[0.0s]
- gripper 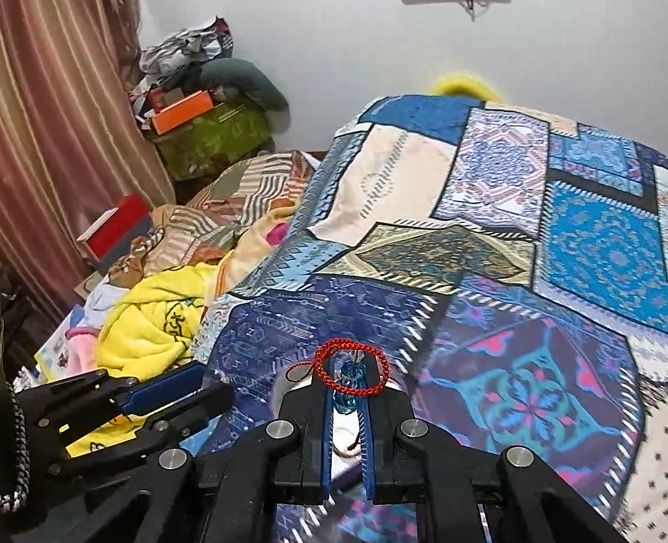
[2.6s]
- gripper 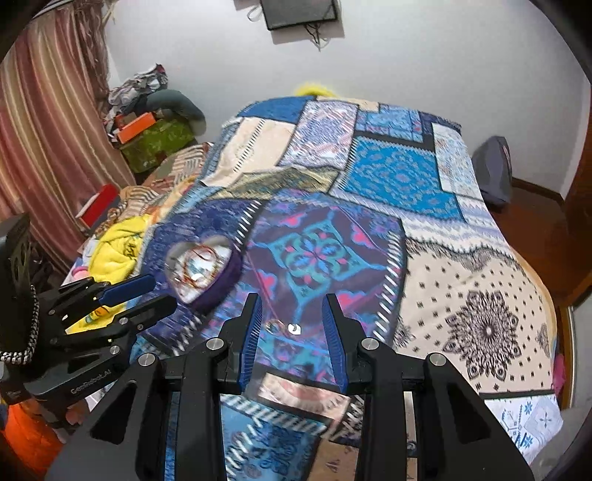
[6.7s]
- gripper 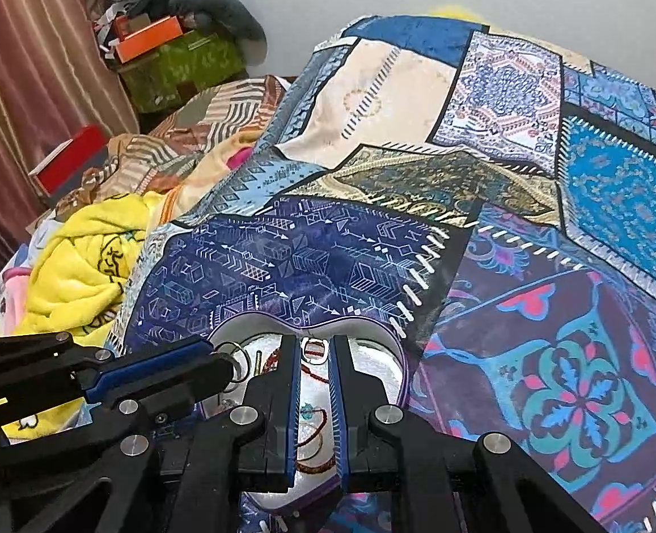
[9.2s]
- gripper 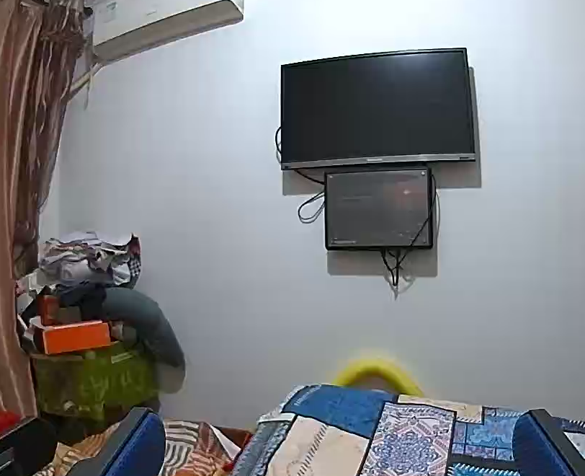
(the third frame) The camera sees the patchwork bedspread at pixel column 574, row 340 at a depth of 15.4 centimetres.
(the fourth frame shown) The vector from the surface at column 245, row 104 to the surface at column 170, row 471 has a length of 143.7 centimetres.
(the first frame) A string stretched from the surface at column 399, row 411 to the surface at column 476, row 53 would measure 136.5 centimetres.
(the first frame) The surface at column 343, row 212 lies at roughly 51.8 centimetres from the camera.
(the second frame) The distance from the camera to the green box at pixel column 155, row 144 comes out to 127.3 centimetres.
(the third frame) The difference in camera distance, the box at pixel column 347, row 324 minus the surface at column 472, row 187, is -9.6 centimetres.
